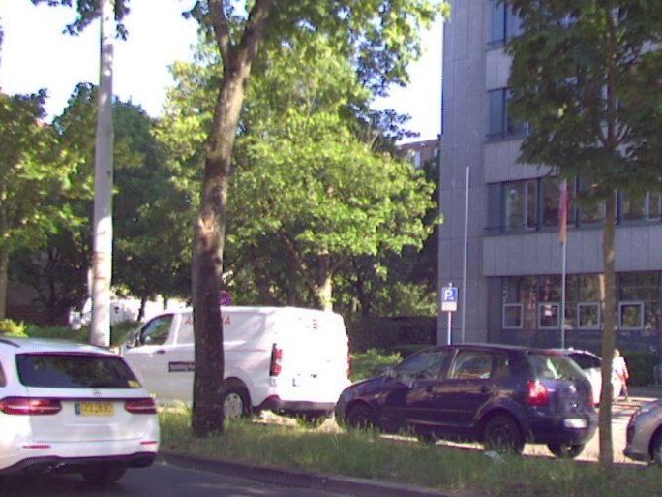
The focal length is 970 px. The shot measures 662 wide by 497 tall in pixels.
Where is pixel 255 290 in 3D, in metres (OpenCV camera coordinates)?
(-5.56, 3.08, 73.03)

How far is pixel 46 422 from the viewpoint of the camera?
26.2 feet

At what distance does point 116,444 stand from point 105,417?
0.25m

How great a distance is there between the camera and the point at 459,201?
134 ft

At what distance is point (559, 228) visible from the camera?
3704 cm

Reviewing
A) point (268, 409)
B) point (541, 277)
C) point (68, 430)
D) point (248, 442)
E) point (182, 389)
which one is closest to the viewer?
point (68, 430)

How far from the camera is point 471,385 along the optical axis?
12.2m

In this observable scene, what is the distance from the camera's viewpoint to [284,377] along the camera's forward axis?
15.1 meters

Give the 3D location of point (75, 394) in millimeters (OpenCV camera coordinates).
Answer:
(-2096, 1177, 8033)

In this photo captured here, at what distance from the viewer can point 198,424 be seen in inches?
348

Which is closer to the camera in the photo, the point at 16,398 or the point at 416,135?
the point at 16,398

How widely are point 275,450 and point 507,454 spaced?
297cm

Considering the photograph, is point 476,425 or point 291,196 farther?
point 291,196

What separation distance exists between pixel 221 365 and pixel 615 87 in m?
6.30

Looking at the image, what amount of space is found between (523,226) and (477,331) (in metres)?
4.77

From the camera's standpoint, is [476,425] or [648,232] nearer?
[476,425]

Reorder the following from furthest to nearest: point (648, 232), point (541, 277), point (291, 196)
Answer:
point (541, 277) > point (648, 232) > point (291, 196)

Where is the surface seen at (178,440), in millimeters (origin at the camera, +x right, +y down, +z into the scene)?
(-1343, 1668, 8629)

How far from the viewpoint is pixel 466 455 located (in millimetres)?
11518

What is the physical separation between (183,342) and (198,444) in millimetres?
7895

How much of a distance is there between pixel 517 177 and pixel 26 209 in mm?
23812

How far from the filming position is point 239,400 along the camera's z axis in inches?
604

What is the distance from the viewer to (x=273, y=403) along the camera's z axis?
15.1m
